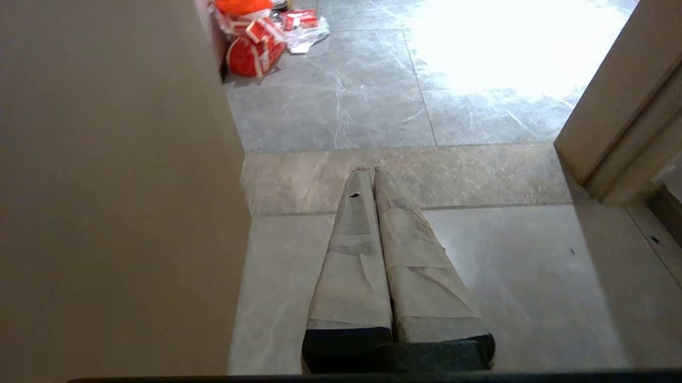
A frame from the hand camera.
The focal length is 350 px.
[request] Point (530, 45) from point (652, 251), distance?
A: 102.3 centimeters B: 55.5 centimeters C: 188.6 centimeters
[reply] A
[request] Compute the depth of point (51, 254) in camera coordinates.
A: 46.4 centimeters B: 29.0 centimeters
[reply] B
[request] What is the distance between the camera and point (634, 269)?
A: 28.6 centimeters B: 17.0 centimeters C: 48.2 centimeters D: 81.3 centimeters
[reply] D
